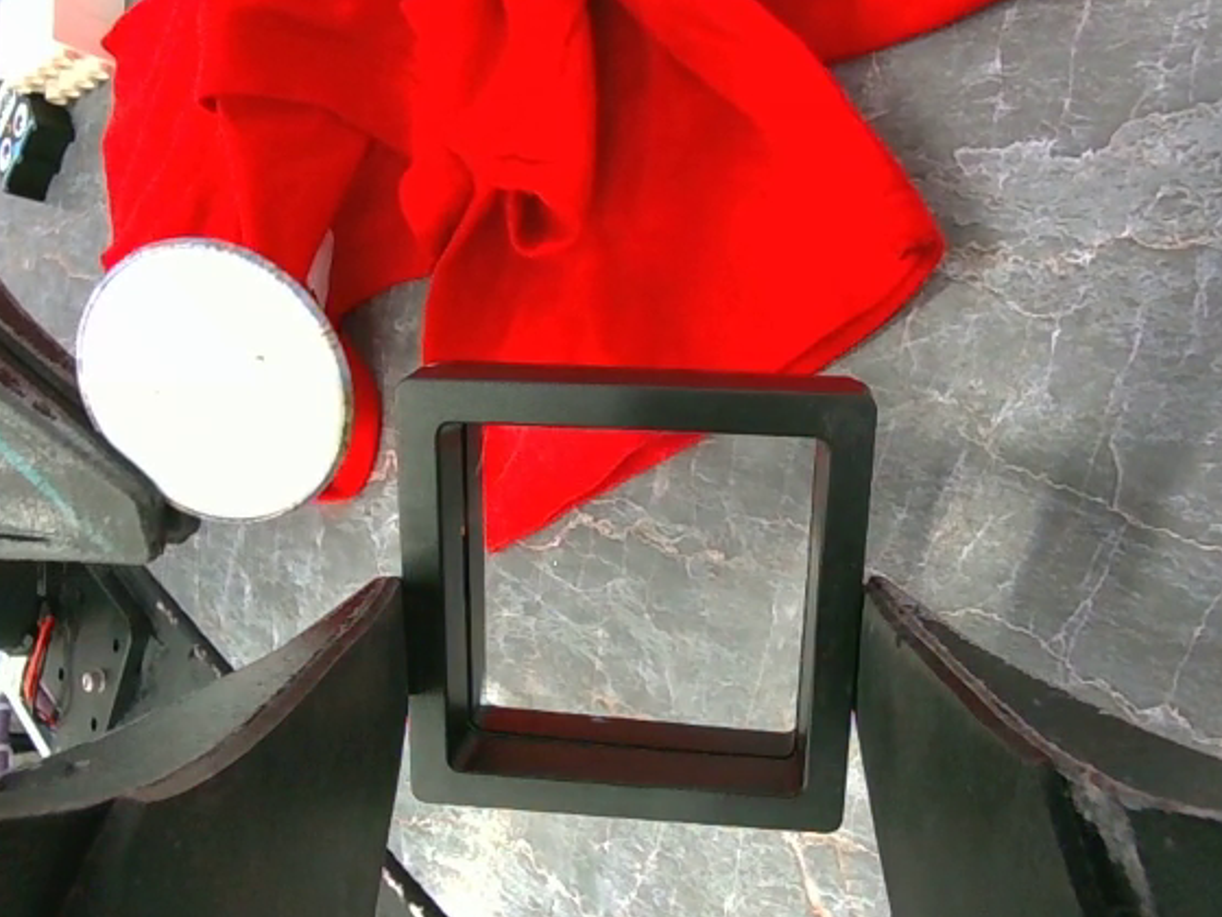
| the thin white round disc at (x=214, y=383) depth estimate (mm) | 138 |
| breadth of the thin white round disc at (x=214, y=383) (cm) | 4.2 |
